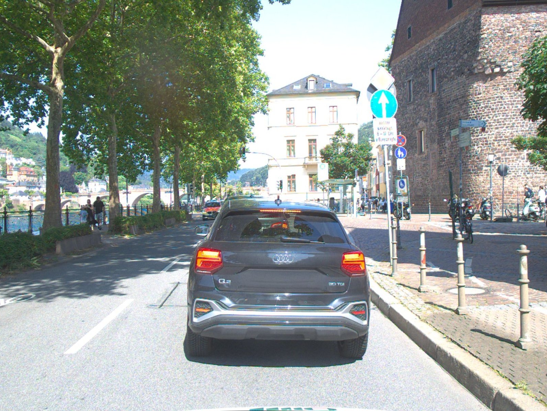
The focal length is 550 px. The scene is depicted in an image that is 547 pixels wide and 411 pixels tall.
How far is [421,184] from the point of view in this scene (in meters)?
49.1

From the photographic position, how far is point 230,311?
488cm

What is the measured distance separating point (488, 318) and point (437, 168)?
41385mm

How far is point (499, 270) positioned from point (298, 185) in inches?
2333

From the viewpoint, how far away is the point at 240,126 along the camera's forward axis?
42.7 metres

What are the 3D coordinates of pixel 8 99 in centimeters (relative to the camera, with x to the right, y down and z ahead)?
(-1125, -430, 2323)

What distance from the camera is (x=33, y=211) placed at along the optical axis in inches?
975

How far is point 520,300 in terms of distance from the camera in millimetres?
7127

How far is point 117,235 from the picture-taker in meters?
25.5

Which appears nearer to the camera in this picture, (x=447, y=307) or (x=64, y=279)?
(x=447, y=307)

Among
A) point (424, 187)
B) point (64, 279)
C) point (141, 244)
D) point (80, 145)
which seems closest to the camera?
point (64, 279)

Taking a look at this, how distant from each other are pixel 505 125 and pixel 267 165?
3492 centimetres

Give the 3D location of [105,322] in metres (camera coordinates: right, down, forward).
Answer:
(-2.14, 1.42, 6.99)

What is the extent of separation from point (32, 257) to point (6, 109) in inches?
588

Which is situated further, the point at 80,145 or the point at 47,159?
the point at 80,145

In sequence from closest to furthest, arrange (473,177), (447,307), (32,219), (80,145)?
(447,307)
(32,219)
(80,145)
(473,177)

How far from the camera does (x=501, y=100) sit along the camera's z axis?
39.1 meters

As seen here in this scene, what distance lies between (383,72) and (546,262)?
4.69m

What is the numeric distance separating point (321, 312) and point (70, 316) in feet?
13.8

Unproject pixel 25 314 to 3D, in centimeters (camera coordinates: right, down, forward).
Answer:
(-354, 148, 783)

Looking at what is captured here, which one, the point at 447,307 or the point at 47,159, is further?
the point at 47,159

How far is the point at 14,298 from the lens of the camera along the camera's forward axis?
9266 millimetres

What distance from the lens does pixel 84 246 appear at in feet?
61.5
